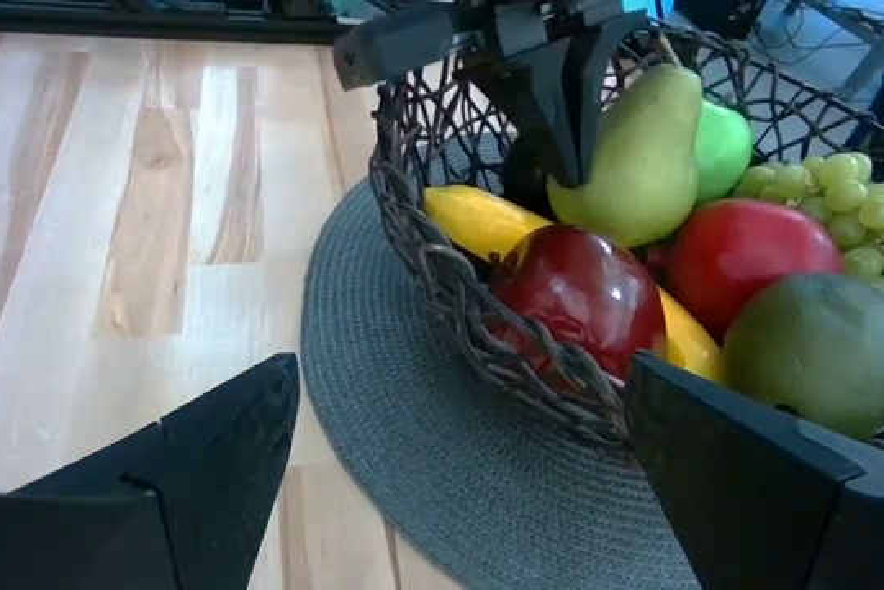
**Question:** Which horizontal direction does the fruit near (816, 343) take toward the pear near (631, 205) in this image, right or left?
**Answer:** left

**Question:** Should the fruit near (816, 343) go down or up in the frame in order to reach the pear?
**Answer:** up

